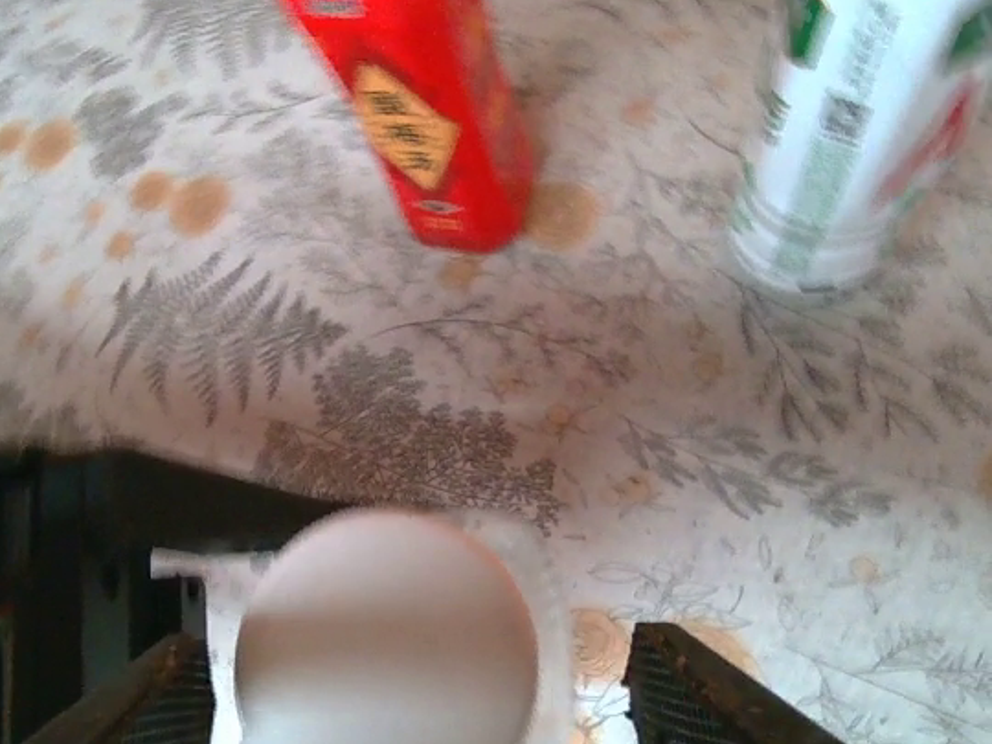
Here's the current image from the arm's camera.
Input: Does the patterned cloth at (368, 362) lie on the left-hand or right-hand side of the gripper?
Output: Left
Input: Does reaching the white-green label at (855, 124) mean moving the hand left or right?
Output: Right
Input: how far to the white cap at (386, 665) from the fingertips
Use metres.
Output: 0.012 m
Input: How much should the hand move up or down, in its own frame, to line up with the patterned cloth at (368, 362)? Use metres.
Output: Down by 0.065 m
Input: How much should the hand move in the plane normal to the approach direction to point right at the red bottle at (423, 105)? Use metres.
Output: Right by 0.003 m, then up by 0.058 m
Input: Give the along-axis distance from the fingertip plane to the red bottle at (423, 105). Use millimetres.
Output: 214 mm
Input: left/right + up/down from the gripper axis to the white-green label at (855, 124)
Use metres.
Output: Right by 0.130 m, then up by 0.057 m
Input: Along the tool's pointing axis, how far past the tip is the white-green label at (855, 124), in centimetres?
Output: 15.6 cm
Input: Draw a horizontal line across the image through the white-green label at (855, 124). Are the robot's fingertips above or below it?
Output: Below
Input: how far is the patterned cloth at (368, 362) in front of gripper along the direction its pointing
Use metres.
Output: 0.267 m
